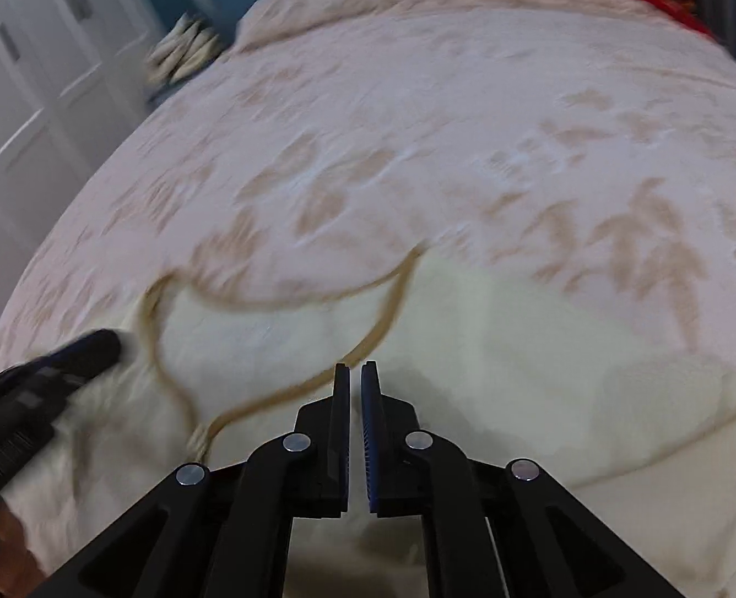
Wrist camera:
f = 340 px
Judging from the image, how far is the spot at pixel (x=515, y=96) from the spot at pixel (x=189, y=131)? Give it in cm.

50

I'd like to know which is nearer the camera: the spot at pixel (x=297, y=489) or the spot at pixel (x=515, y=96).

spot at pixel (x=297, y=489)

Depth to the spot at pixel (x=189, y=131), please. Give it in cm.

48

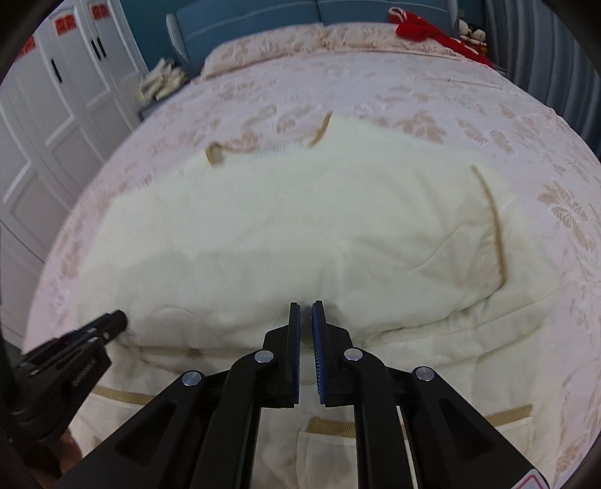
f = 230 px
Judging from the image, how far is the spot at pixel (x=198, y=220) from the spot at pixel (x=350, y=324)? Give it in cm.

14

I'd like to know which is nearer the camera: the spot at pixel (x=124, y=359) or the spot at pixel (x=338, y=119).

spot at pixel (x=124, y=359)

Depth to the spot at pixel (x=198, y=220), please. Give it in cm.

18

